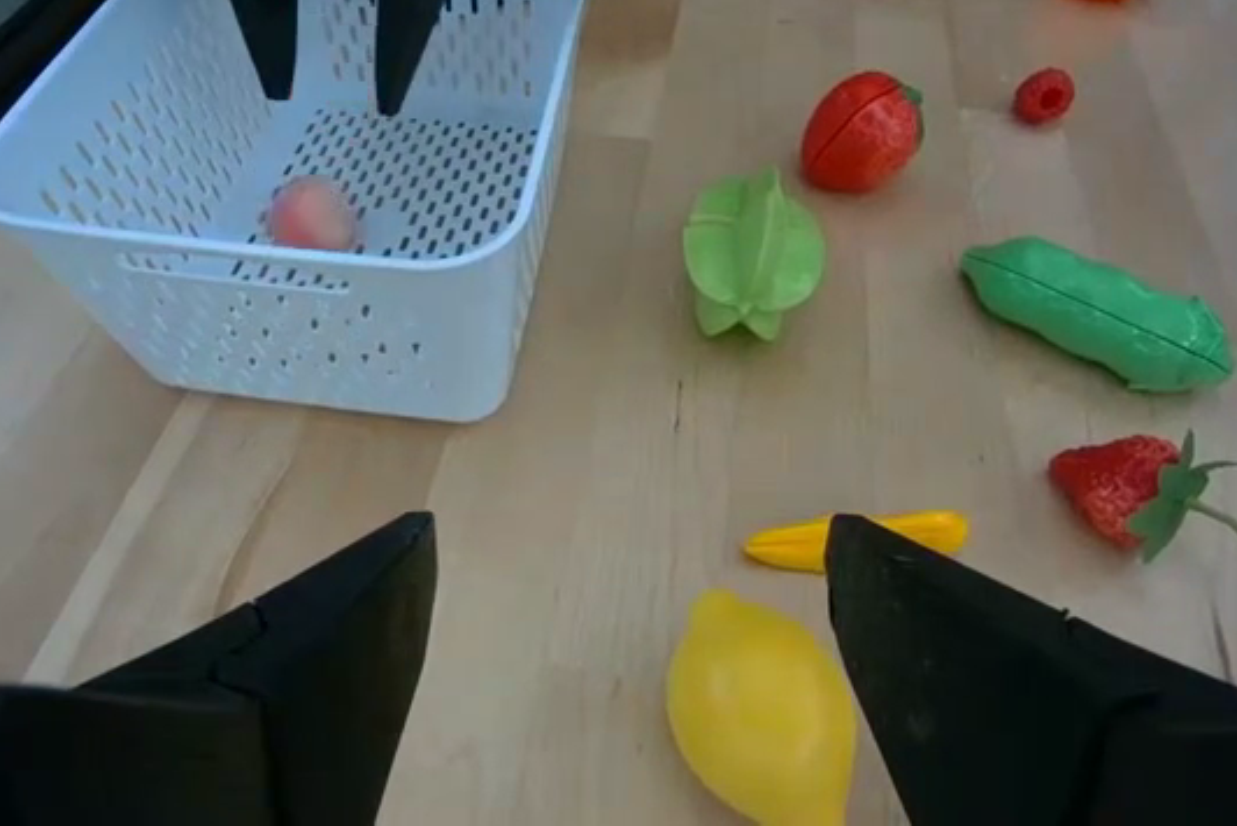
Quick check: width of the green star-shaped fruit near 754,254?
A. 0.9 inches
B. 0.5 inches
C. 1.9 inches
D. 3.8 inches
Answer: C.
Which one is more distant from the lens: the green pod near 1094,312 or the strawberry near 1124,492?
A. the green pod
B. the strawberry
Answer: A.
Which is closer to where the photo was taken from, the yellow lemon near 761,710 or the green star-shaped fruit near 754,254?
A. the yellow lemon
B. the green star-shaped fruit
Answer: A.
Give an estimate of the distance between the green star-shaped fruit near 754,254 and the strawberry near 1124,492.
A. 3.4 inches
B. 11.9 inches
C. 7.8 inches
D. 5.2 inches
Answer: D.
